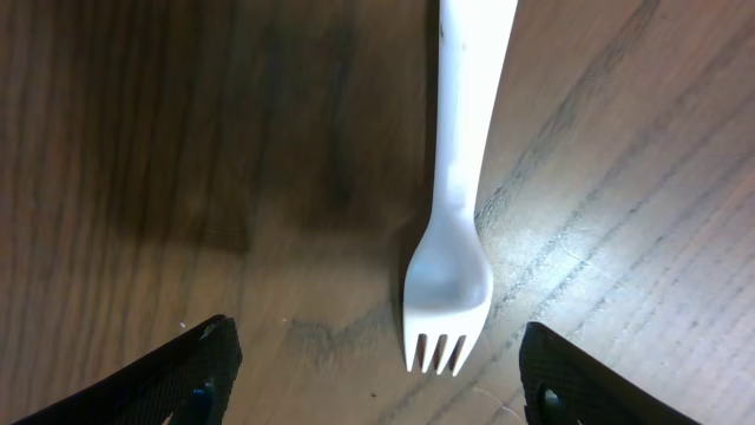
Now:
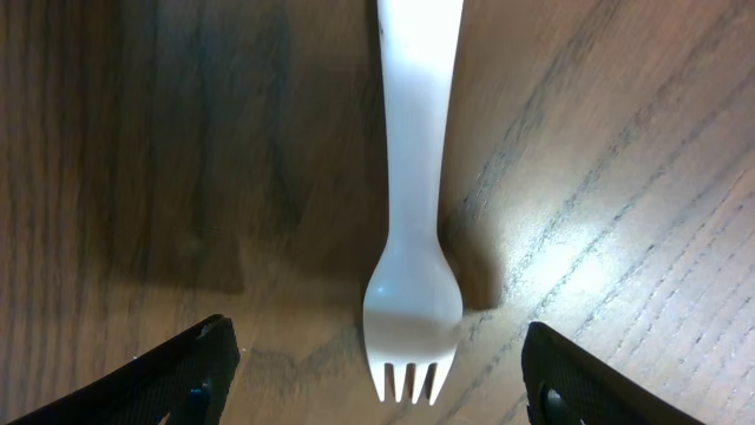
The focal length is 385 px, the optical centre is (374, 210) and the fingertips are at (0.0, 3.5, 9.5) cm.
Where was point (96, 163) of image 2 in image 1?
[164, 139]
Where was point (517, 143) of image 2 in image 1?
[549, 140]
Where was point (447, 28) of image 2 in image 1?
[500, 33]
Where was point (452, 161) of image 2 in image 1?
[491, 154]
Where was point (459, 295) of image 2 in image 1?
[490, 274]
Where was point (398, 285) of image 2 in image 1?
[437, 261]
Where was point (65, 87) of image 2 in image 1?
[143, 70]
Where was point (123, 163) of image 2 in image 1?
[189, 140]
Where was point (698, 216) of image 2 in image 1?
[703, 213]
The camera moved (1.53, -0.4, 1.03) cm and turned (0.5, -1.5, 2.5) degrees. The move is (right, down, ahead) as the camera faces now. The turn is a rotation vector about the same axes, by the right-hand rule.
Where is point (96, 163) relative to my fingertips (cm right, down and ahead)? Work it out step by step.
Same point in image 1: (164, 139)
Lens distortion: small
Without the rotation = (164, 139) rotated by (-0.5, 1.5, -2.5) degrees = (174, 152)
Disparity in x = 174 − 96 = 78 px
Pixels from centre = 174 − 374 = -200 px
Depth = (focal length × move right − pixels from centre × move ahead) / disparity = (385 × 1.53 − (-200) × 1.03) / 78 = (589.05 − (-206)) / 78 = 795.05 / 78 = 10.2 cm
Right of the camera = (x − centre x) × depth / focal length = (96 − 374) × 10.2 / 385 = -7.4 cm
Down from the camera = (y − centre y) × depth / focal length = (163 − 210) × 10.2 / 385 = -1.2 cm
Offset = (right, down, depth) − fingertips = (-7.4, -1.2, 10.2) − (0.0, 3.5, 9.5) = (-7.4, -4.7, 0.7) cm
Would the fingertips close on that exact spot? no
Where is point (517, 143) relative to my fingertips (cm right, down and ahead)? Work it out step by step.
Same point in image 1: (549, 140)
Lens distortion: small
Without the rotation = (549, 140) rotated by (-0.5, 1.5, -2.5) degrees = (558, 135)
Disparity in x = 558 − 517 = 41 px
Pixels from centre = 558 − 374 = 184 px
Depth = (focal length × move right − pixels from centre × move ahead) / disparity = (385 × 1.53 − 184 × 1.03) / 41 = (589.05 − 189.52) / 41 = 399.53 / 41 = 9.7 cm
Right of the camera = (x − centre x) × depth / focal length = (517 − 374) × 9.7 / 385 = 3.6 cm
Down from the camera = (y − centre y) × depth / focal length = (143 − 210) × 9.7 / 385 = -1.7 cm
Offset = (right, down, depth) − fingertips = (3.6, -1.7, 9.7) − (0.0, 3.5, 9.5) = (3.6, -5.2, 0.2) cm
Would the fingertips close on that exact spot? no
